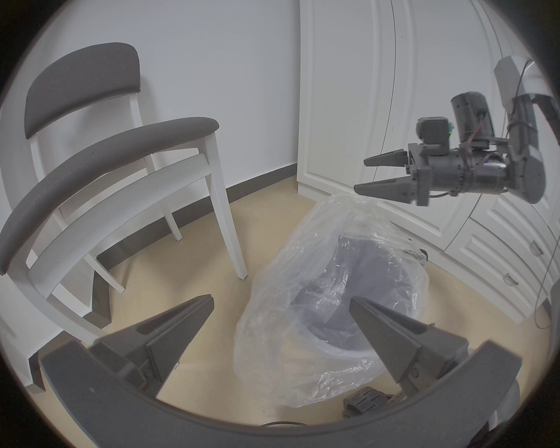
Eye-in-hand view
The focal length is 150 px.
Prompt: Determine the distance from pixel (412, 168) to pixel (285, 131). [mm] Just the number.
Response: 917

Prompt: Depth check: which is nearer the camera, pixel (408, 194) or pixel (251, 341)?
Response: pixel (408, 194)

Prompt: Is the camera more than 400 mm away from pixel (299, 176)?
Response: yes

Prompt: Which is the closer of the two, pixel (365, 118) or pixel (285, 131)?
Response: pixel (365, 118)

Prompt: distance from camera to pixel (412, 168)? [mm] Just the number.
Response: 132

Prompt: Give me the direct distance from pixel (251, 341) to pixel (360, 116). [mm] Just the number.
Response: 805

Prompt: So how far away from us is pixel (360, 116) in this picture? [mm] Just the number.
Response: 446

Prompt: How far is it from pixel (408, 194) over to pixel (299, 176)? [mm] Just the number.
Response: 722

